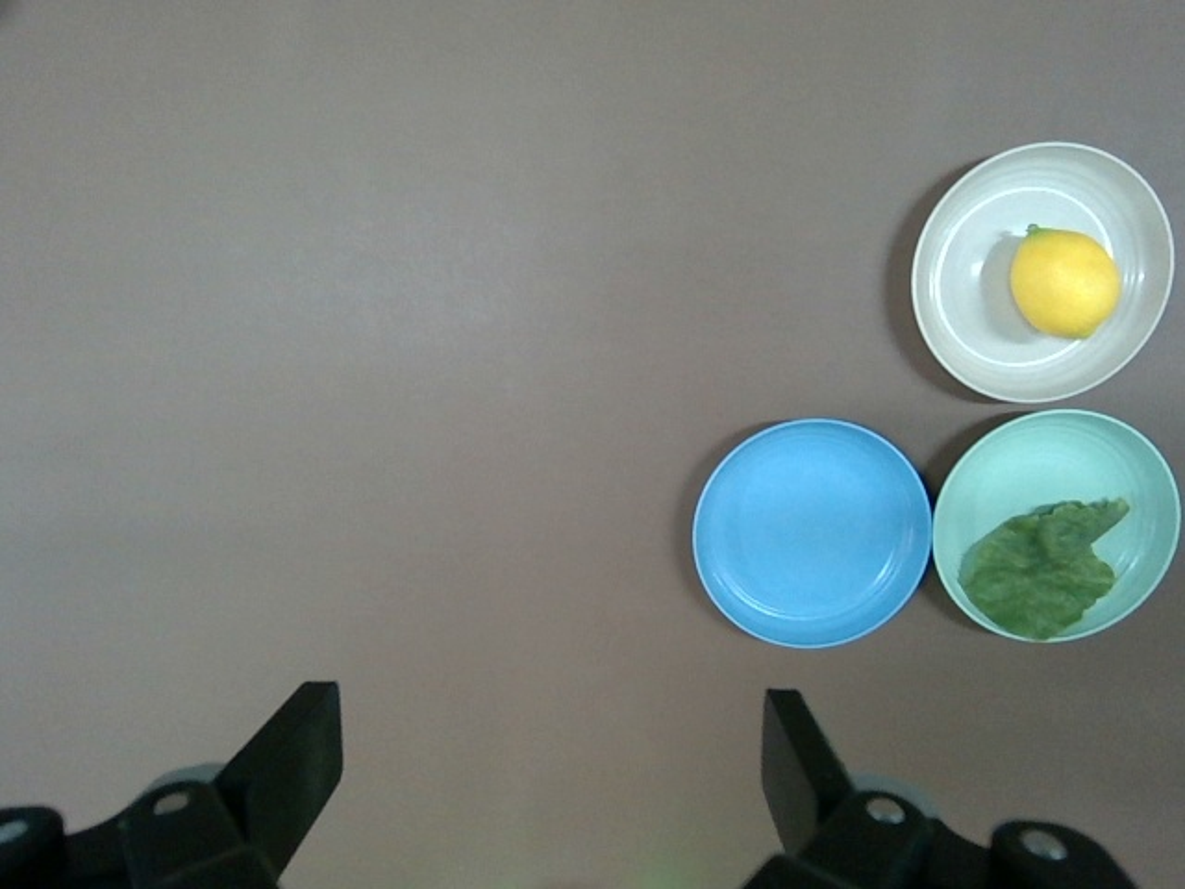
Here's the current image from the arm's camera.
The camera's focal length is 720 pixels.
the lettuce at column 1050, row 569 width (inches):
5
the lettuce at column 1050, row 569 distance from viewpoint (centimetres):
59
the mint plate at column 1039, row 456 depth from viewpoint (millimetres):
587
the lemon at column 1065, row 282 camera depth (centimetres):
52
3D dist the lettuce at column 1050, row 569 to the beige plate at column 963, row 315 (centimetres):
22
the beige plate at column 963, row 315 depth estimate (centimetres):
58
